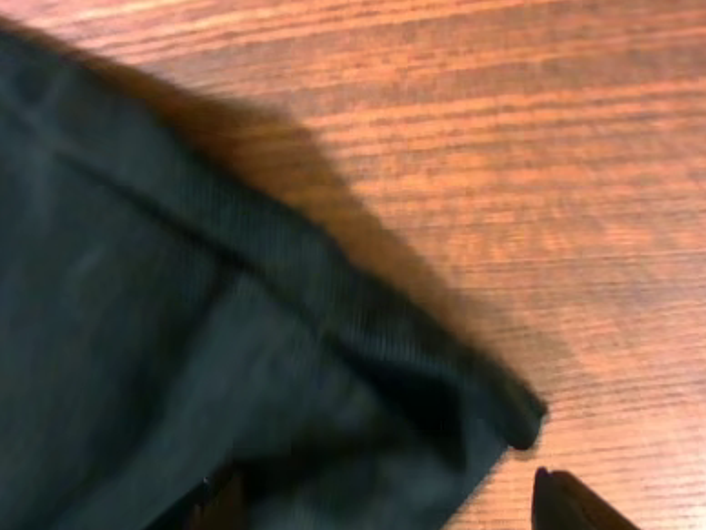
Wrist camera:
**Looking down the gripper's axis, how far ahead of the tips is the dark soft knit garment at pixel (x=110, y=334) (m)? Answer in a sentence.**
Depth-wise, along the approach, the dark soft knit garment at pixel (x=110, y=334) lies in front of the fingers by 0.033 m.

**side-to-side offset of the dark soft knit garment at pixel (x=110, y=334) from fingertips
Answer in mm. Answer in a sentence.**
The lateral offset of the dark soft knit garment at pixel (x=110, y=334) from the gripper fingertips is 60 mm to the left.

